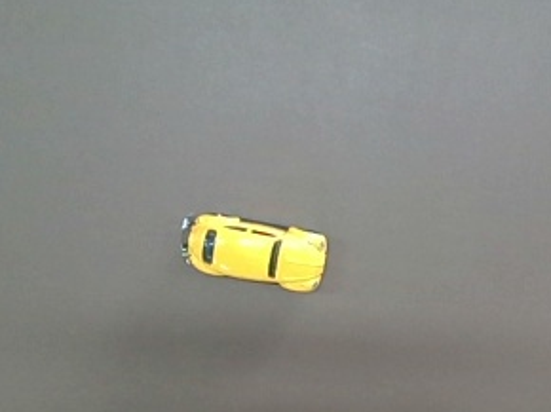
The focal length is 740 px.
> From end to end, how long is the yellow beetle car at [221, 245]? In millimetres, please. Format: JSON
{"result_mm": 109}
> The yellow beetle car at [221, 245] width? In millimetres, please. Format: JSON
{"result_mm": 46}
